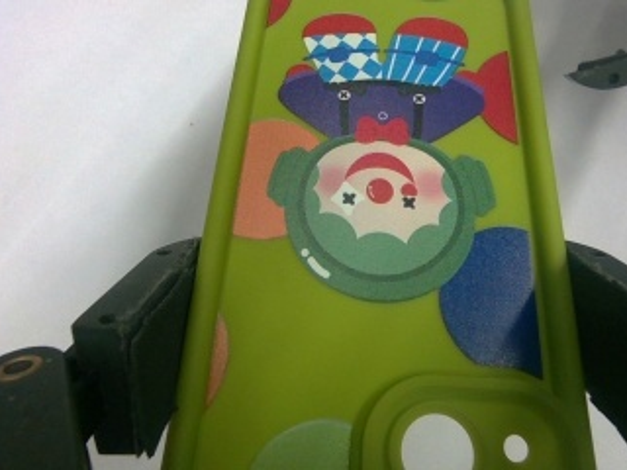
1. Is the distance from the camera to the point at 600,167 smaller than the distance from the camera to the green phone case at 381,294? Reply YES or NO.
NO
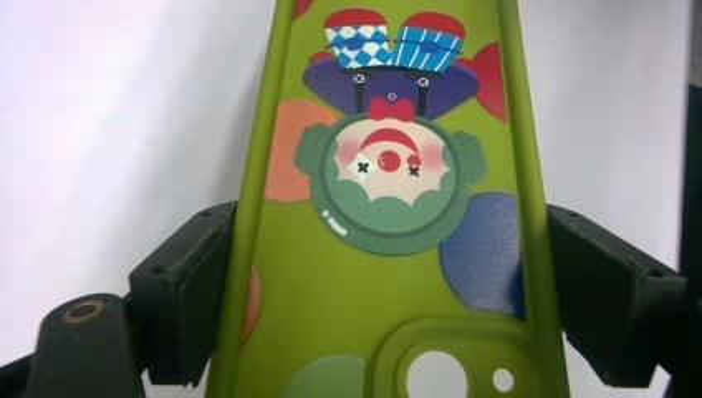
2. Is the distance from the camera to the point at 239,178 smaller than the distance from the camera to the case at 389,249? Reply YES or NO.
NO
